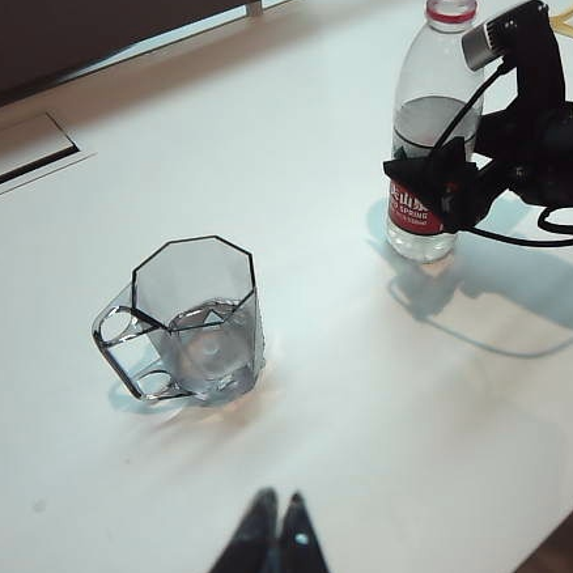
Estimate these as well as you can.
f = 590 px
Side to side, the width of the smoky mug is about 10.4 cm.
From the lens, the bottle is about 41.1 cm away.
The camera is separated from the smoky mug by 44.8 cm.
